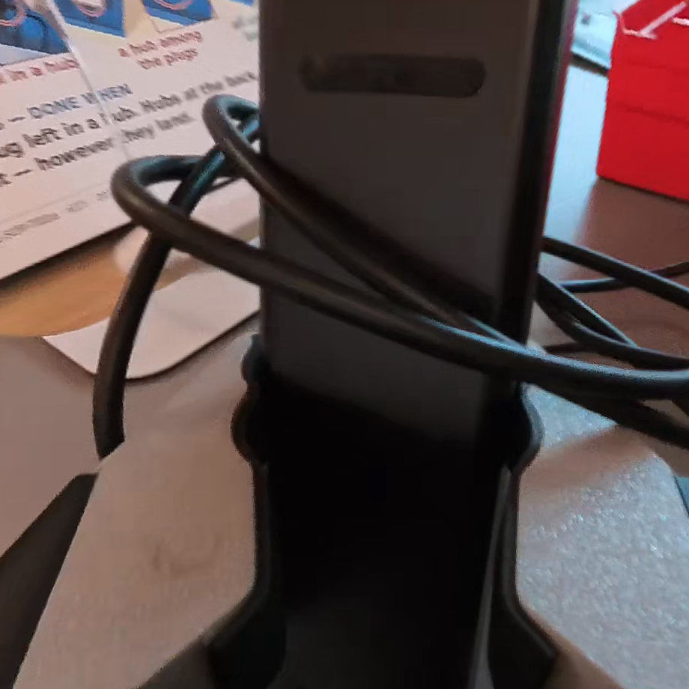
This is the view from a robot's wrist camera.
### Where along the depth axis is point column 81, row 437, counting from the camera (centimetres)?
The depth is 26.5 cm.

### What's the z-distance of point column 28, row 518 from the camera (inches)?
I'd estimate 9.2 in.

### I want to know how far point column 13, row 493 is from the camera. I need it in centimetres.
About 24.4 cm.

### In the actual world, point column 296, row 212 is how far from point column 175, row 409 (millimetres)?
Estimated: 40 mm.

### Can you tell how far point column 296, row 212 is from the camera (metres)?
Point column 296, row 212 sits about 0.099 m away.

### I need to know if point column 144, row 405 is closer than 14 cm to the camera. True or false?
false

